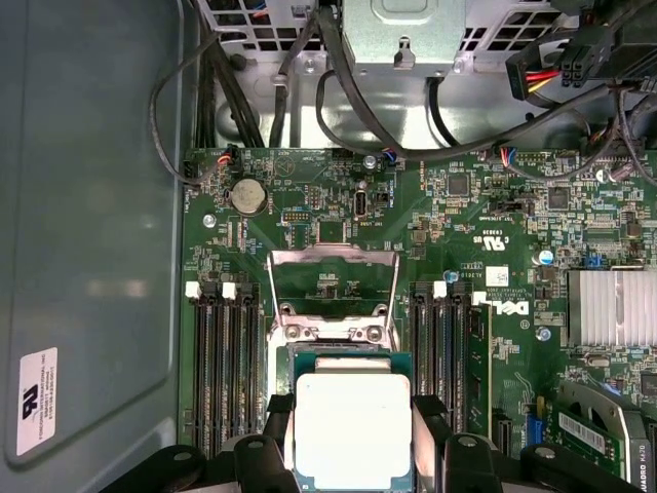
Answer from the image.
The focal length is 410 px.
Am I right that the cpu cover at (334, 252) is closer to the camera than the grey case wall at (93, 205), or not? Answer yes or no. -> No
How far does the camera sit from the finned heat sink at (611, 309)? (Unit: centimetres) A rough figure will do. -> 22 centimetres
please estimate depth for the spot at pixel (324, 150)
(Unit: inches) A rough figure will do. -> 10 inches
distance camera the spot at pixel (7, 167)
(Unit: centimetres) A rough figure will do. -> 11 centimetres
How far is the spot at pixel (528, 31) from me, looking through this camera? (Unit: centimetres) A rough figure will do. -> 23 centimetres
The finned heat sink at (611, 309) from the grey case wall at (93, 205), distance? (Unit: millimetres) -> 259 millimetres
